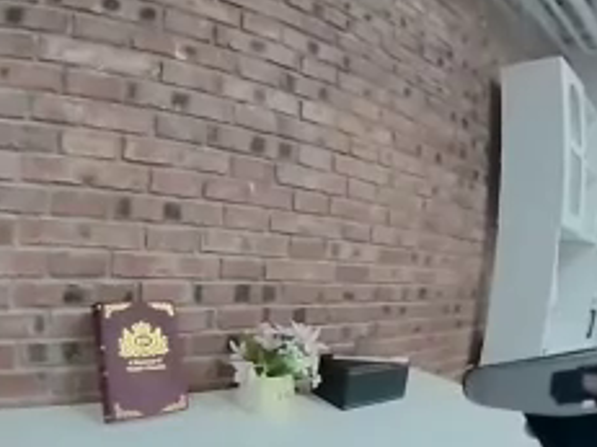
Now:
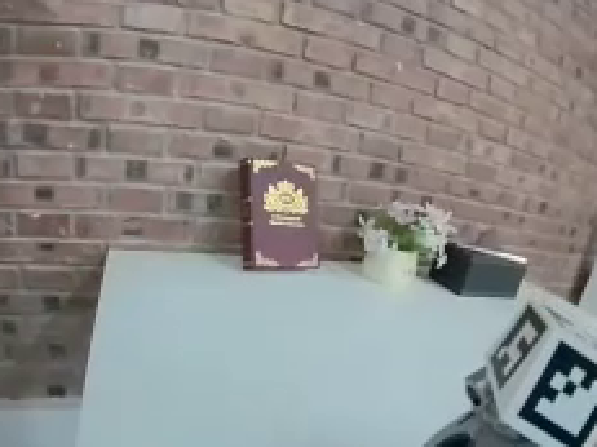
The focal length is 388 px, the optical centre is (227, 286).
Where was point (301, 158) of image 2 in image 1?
[157, 295]
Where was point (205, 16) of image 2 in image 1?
[43, 159]
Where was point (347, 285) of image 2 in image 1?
[221, 418]
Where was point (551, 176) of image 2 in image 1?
[425, 263]
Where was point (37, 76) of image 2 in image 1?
out of view
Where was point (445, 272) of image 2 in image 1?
[324, 389]
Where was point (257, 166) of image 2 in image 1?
[108, 311]
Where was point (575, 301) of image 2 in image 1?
[467, 377]
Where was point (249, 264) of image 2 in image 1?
[109, 417]
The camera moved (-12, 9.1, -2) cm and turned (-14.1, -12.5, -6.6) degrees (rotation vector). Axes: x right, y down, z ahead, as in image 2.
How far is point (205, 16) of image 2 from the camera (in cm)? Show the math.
Same point in image 1: (43, 159)
Lens distortion: too large to triangulate
Depth by eye ≈ 67.3 cm
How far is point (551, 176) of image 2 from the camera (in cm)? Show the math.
Same point in image 1: (425, 263)
Lens distortion: too large to triangulate
Depth by eye ≈ 104.8 cm
